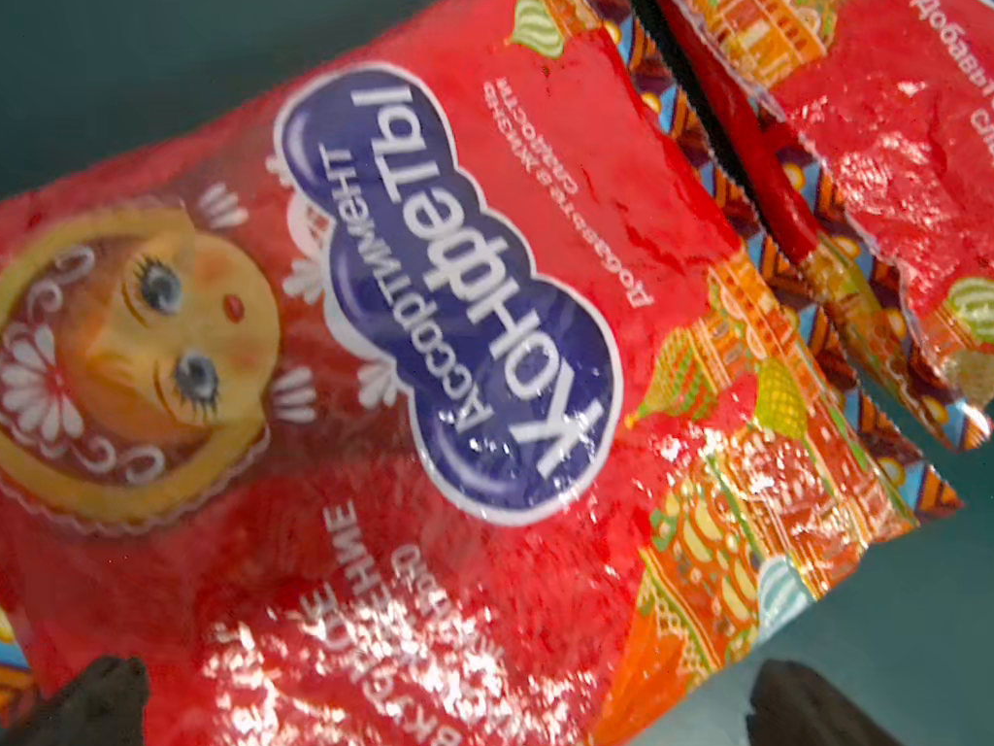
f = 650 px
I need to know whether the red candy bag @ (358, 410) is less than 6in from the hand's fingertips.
Yes
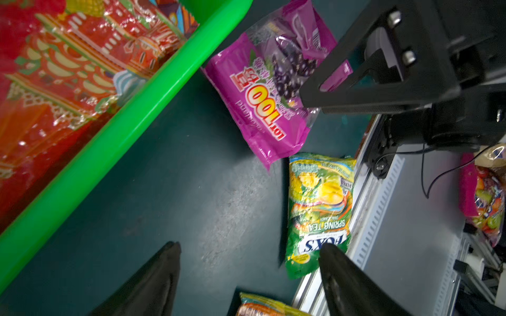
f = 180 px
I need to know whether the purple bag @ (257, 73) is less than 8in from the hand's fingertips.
Yes
